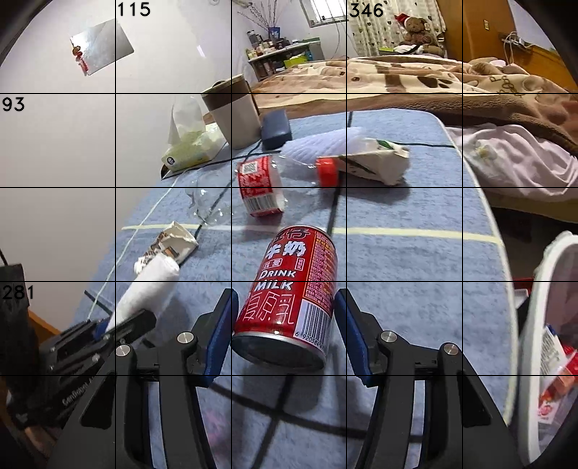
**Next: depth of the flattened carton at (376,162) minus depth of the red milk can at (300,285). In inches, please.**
3.2 inches

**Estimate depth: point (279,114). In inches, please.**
15.2 inches

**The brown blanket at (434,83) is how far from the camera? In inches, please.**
19.5 inches

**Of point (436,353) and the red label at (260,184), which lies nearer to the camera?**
point (436,353)

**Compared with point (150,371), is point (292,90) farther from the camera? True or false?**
true

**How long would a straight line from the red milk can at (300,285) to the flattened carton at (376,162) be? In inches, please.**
5.8 inches

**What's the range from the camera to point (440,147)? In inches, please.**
8.5 inches

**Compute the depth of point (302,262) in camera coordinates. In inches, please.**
4.6 inches

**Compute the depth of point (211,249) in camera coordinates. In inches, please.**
9.2 inches

